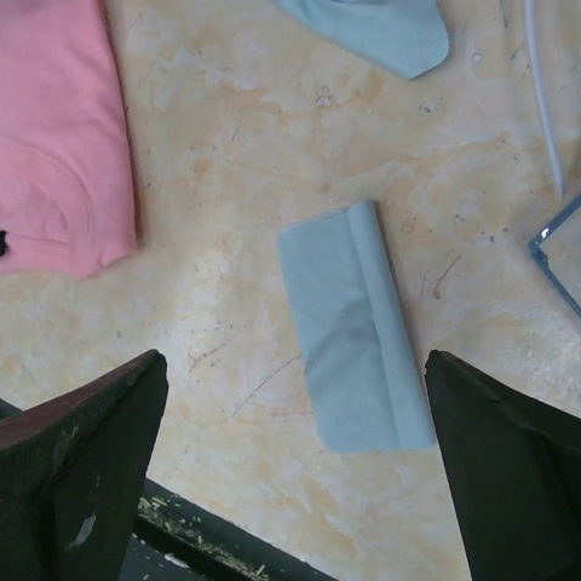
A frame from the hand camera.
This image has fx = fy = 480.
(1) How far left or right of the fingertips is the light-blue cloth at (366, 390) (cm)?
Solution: Looks like 3.5 centimetres to the right.
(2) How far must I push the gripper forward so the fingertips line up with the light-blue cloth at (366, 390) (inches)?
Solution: Roughly 2.0 inches ahead of the tips.
